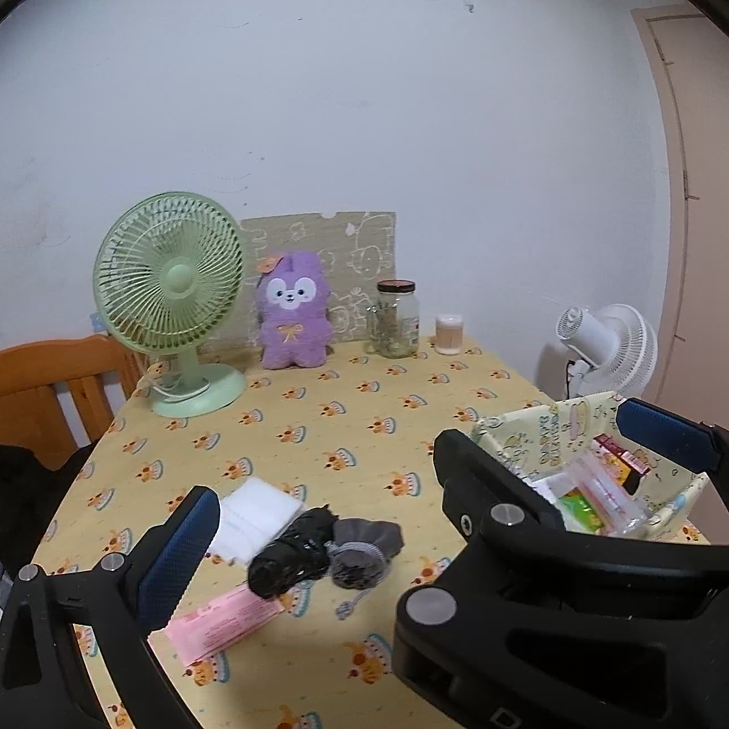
The depth of the green desk fan is 35.1 centimetres.
The depth of the white cloth seen at <257, 512> is 28.1 centimetres.
The depth of the pink packet is 18.5 centimetres.
The depth of the purple plush toy is 59.1 centimetres.
